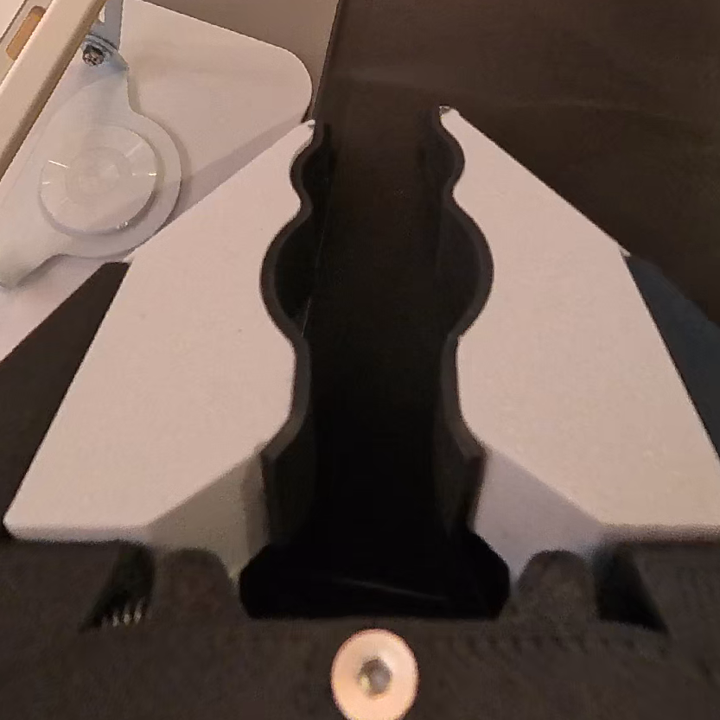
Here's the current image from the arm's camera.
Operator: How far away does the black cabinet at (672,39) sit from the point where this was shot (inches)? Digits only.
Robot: 6
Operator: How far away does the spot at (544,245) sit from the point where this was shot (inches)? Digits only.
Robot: 4
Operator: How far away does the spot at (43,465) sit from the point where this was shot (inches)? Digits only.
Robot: 3
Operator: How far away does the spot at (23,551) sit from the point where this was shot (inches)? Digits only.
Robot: 3
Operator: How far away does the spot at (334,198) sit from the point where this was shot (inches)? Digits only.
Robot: 6
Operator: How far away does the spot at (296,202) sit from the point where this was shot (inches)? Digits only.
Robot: 4
